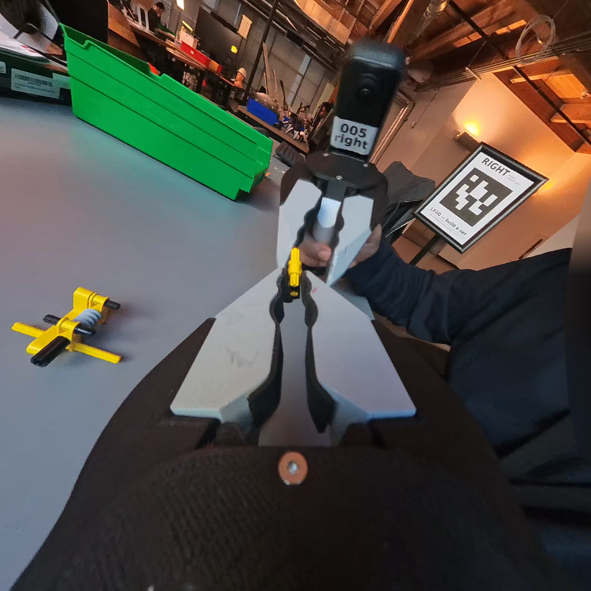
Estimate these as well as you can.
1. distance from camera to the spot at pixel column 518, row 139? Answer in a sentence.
The spot at pixel column 518, row 139 sits about 4139 millimetres away.
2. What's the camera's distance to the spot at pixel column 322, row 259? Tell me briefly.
262 millimetres from the camera.
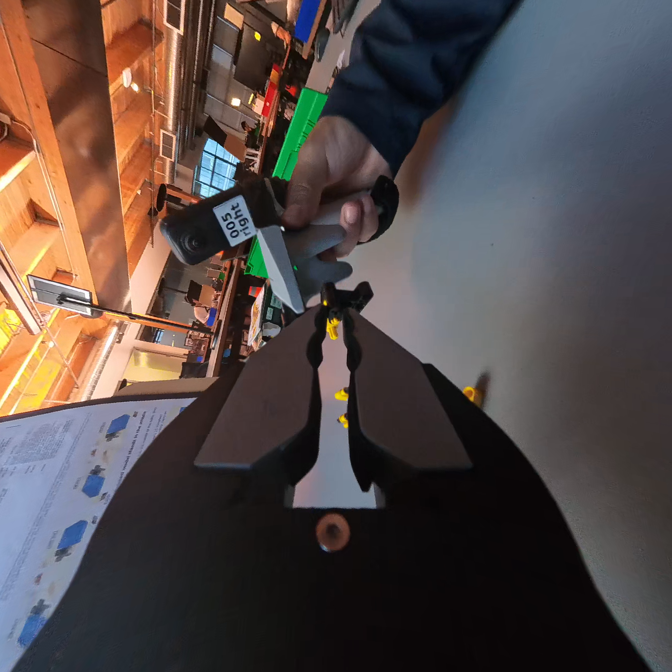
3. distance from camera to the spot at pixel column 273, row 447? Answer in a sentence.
The spot at pixel column 273, row 447 sits about 68 millimetres away.
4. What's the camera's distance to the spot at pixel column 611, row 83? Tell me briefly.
140 millimetres from the camera.
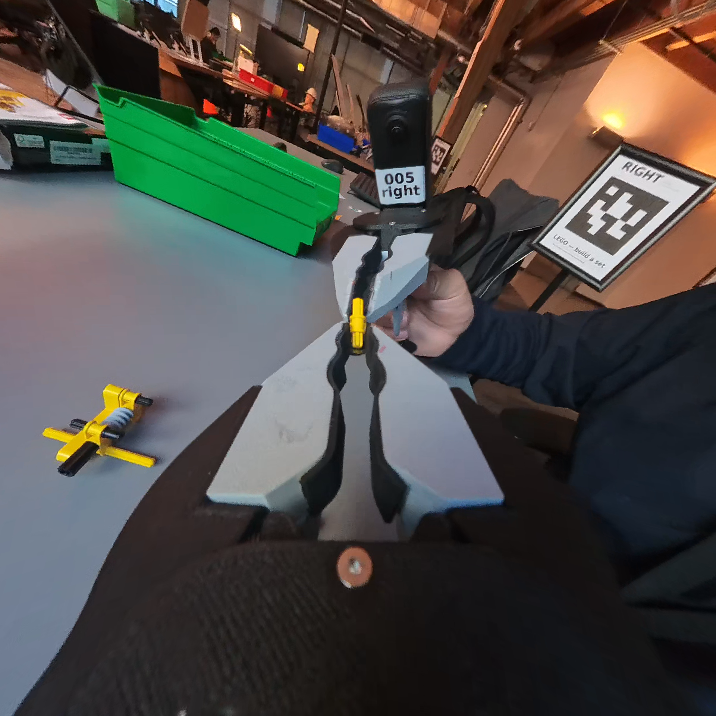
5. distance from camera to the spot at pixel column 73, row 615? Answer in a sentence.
The spot at pixel column 73, row 615 sits about 118 millimetres away.
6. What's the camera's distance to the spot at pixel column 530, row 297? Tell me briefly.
4089 millimetres from the camera.
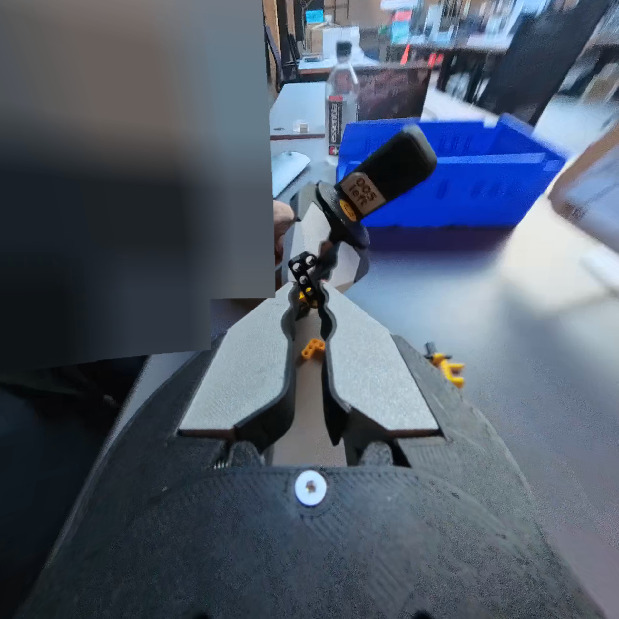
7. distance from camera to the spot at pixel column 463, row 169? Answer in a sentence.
The spot at pixel column 463, row 169 sits about 341 millimetres away.
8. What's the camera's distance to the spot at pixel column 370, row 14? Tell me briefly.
4655 millimetres from the camera.
